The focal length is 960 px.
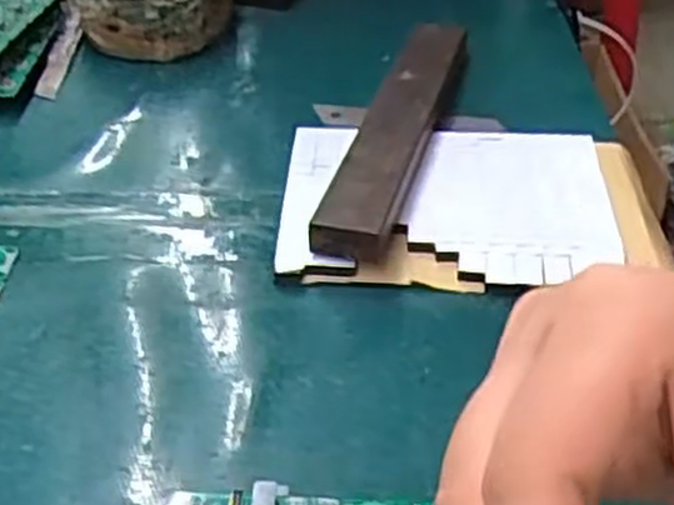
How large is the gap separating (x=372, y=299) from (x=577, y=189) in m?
0.118

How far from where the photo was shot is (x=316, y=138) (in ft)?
1.522

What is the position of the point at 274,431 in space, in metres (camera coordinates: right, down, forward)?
(-0.022, 0.062, 0.332)

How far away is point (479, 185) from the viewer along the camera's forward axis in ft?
1.426

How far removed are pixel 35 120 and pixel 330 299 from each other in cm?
20.4

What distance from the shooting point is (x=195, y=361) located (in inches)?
14.04

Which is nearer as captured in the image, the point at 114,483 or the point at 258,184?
the point at 114,483

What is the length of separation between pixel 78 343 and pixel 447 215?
6.35 inches

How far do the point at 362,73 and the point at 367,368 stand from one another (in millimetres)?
222

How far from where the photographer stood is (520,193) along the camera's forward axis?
0.431m

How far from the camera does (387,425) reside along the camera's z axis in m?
0.335

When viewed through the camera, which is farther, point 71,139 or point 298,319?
point 71,139

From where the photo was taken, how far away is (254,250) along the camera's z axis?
1.337 feet

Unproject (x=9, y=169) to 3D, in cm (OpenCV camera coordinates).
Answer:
(-15.5, -3.9, 45.1)

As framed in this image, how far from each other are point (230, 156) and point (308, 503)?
0.744 feet

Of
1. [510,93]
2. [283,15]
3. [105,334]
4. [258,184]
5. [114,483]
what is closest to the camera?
[114,483]

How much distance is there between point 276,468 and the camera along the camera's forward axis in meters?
0.319

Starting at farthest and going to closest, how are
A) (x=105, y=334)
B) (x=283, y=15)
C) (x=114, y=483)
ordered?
(x=283, y=15), (x=105, y=334), (x=114, y=483)

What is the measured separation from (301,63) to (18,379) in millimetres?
253

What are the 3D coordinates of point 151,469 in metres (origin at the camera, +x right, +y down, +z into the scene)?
(-0.062, 0.072, 0.318)

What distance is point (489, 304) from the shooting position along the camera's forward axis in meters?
0.381

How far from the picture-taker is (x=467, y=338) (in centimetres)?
37.0

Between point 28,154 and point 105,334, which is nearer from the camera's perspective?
point 105,334
